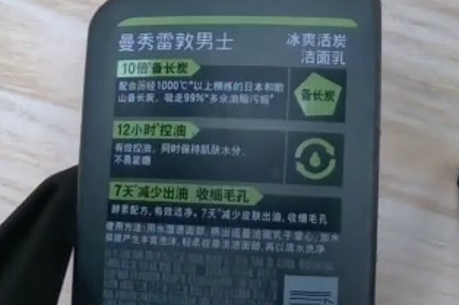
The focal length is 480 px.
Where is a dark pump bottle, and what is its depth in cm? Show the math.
Location: (222, 292)
Opposite edges: (79, 183), (375, 193)
Apparent size = √((375 - 79)² + (193 - 183)²) = 296 px
Physical size ≈ 6.2 cm
Depth = focal length × physical size / apparent size = 480 × 6.2 / 296 = 10.1 cm
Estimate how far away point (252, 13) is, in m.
0.098
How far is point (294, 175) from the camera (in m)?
0.095
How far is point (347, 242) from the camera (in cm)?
9.4
